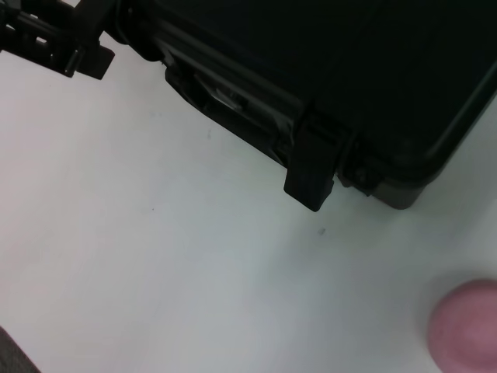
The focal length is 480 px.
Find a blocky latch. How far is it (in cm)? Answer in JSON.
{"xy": [310, 168], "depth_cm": 24.2}
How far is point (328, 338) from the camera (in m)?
0.320
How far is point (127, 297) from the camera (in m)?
0.363
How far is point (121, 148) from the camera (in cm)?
39.5
